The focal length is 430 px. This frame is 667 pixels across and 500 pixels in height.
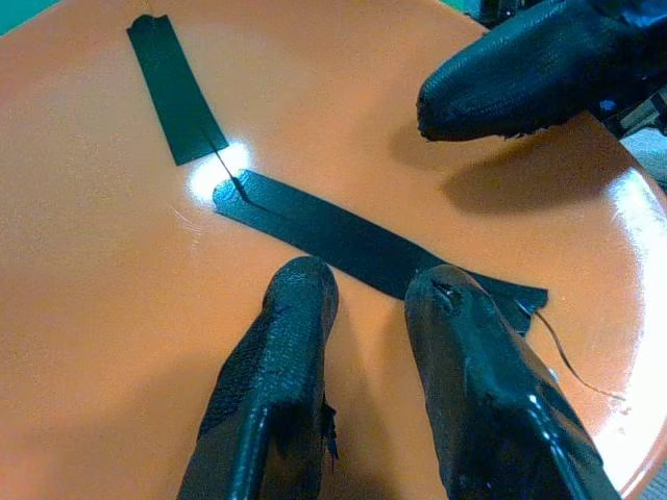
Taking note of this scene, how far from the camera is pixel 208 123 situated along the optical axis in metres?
0.137

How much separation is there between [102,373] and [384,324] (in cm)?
7.1

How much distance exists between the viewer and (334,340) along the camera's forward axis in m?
0.105

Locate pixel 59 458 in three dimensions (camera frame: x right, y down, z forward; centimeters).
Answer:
(-6.2, 4.6, 9.5)

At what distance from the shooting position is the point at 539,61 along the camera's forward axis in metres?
0.096

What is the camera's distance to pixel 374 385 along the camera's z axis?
0.328ft

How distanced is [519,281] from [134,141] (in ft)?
0.403

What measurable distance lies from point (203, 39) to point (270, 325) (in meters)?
0.126

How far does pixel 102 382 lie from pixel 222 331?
31 mm

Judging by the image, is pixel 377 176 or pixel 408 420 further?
pixel 377 176

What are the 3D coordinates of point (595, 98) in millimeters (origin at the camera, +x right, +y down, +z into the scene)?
(62, -37, 101)

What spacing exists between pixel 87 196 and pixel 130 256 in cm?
2.6

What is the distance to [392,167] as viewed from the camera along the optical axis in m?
0.131

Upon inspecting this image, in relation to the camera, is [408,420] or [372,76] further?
[372,76]

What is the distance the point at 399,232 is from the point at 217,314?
0.180 feet

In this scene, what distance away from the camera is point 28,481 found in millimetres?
92

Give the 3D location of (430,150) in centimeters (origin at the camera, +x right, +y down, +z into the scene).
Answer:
(2.9, -3.2, 13.2)

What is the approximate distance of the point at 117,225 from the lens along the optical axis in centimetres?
12.3

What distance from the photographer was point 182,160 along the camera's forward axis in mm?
131

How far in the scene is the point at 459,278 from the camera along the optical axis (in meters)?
0.087

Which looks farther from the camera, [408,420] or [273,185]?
[273,185]

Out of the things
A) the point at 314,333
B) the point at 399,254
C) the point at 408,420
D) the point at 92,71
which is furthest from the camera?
the point at 92,71

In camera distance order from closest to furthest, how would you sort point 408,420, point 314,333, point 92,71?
point 314,333, point 408,420, point 92,71
